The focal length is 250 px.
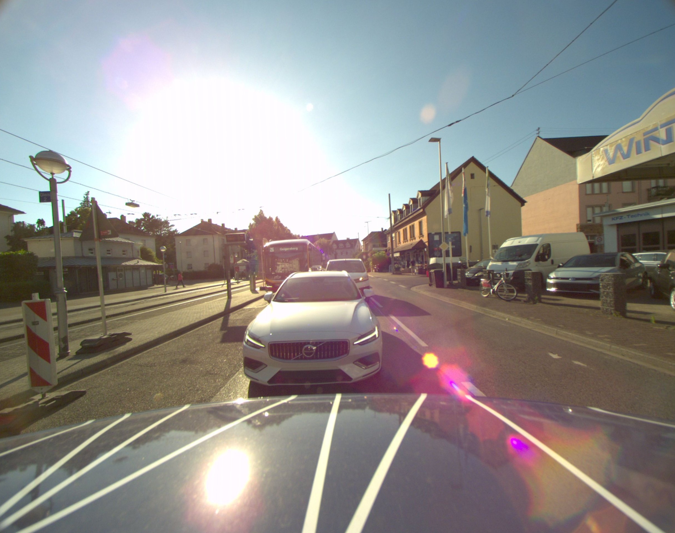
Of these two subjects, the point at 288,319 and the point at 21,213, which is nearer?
the point at 288,319

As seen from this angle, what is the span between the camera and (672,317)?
593cm

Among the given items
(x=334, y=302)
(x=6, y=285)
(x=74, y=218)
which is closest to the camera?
(x=334, y=302)

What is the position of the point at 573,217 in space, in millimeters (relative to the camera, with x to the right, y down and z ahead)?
(28005, -5811, 29753)

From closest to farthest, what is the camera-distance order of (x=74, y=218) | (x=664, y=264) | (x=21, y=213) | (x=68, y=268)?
1. (x=664, y=264)
2. (x=68, y=268)
3. (x=21, y=213)
4. (x=74, y=218)

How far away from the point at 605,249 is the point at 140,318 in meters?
27.1

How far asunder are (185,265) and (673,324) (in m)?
68.7

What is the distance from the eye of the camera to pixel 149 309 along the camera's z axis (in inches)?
457

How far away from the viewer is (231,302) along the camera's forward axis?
475 inches

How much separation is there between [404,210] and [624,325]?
112 feet

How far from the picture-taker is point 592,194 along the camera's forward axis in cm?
2889

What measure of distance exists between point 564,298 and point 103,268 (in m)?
35.3

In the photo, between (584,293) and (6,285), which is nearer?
(584,293)

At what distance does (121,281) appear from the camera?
2696cm

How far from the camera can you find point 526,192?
36780mm

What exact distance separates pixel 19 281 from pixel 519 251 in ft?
110

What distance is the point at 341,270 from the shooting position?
39.2 ft

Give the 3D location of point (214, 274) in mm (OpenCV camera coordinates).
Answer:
(-24648, 1562, 50347)

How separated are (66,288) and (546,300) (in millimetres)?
35405

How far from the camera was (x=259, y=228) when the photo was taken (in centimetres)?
5502

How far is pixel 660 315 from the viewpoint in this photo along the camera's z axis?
618 centimetres

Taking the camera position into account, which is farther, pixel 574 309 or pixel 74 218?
pixel 74 218

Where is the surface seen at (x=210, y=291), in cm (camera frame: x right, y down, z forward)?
(-1077, 209, 2133)
